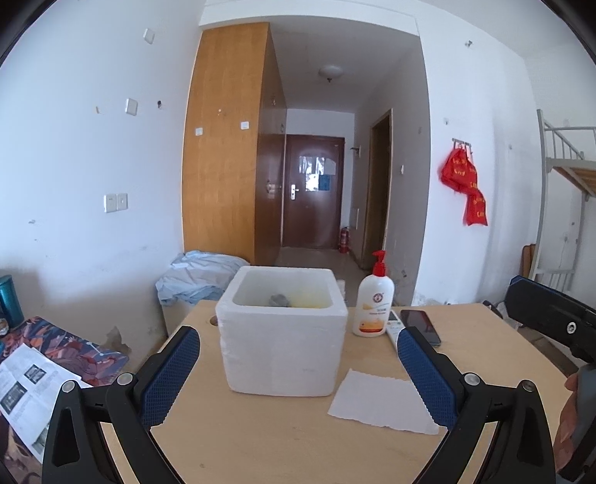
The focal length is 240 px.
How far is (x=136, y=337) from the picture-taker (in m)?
1.061

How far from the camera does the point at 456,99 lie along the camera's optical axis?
1.351 m

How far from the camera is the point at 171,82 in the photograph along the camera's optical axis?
1.194m

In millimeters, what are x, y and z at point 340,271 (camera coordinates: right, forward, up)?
(566, 3147, -391)

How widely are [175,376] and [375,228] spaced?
125.10 inches

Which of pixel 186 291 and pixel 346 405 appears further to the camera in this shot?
pixel 186 291

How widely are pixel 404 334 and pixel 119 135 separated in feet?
4.441

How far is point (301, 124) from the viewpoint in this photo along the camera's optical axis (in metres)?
3.853

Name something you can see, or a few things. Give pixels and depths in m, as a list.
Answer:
- wooden table [257, 445]: 0.225 m
- white foam box [283, 339]: 0.292 m
- white paper tissue [381, 401]: 0.301 m
- lotion pump bottle [374, 303]: 0.470 m

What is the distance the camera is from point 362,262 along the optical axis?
10.613 feet

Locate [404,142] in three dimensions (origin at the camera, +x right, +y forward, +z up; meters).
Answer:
(0.983, 1.930, 0.941)

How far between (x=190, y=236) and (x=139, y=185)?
0.689 metres

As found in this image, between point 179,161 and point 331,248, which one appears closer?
point 179,161

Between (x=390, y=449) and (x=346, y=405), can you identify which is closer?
(x=390, y=449)

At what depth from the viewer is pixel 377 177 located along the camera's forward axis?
2.902 metres

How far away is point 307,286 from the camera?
44.5 centimetres

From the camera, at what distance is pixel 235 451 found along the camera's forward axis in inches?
8.25

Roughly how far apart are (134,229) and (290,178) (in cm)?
320.7
